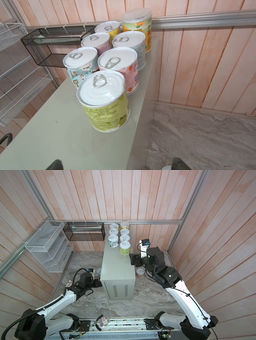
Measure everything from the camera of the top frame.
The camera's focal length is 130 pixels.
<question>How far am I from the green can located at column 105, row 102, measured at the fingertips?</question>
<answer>3.3 inches</answer>
